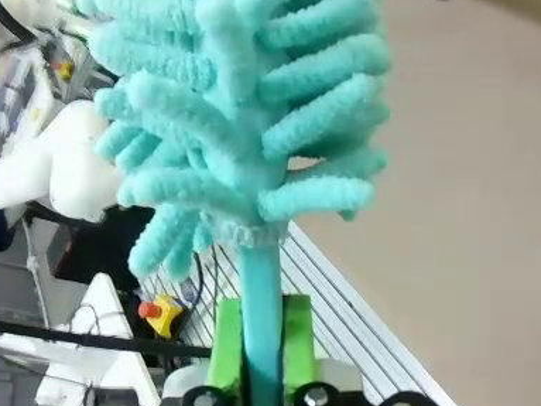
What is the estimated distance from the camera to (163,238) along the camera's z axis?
0.122 meters

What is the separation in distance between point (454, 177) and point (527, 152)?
102 mm

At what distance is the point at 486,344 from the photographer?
53.6cm

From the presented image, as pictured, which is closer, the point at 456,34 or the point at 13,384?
the point at 456,34

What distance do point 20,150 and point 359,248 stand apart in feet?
2.421

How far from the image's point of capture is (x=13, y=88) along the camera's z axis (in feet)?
9.668

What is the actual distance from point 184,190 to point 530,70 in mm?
600

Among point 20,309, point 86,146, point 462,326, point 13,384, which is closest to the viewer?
point 462,326

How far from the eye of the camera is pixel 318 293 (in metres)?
0.738

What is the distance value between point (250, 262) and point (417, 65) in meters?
0.660

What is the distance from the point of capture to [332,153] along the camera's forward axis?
0.368ft

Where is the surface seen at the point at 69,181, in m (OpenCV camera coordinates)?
(-0.380, -0.039, 0.919)

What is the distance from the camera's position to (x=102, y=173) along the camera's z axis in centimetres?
95.4

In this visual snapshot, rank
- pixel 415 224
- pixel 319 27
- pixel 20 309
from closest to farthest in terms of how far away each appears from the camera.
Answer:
1. pixel 319 27
2. pixel 415 224
3. pixel 20 309

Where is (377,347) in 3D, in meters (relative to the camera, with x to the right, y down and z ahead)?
(0.141, 0.189, 0.646)

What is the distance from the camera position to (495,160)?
1.914ft

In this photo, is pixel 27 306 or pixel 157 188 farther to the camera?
pixel 27 306

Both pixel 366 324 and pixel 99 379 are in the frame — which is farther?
pixel 99 379

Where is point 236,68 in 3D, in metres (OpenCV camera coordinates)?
(-0.007, -0.026, 0.098)

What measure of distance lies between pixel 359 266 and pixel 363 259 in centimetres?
1.2

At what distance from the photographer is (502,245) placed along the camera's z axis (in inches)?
21.80

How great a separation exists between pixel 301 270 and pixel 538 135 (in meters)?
0.394

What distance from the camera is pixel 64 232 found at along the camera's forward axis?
248.4cm
